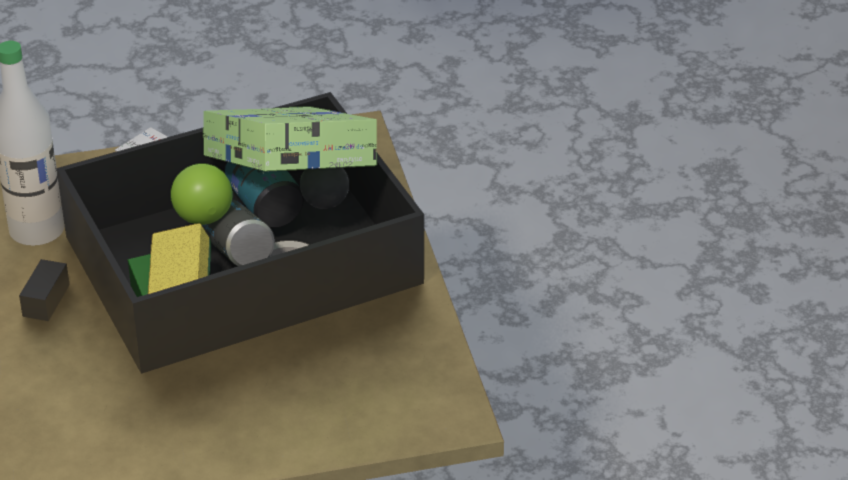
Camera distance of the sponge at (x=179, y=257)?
About 2.62 m.
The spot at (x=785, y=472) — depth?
About 3.33 m.
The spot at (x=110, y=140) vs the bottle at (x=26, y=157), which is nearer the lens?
The bottle at (x=26, y=157).
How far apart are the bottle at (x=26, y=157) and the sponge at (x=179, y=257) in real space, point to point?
About 0.26 m.
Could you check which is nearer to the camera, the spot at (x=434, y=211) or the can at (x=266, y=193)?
The can at (x=266, y=193).
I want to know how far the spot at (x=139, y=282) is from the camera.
About 2.64 m.
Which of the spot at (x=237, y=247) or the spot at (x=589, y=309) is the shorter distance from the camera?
The spot at (x=237, y=247).
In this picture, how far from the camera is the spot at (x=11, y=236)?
About 2.80 m.
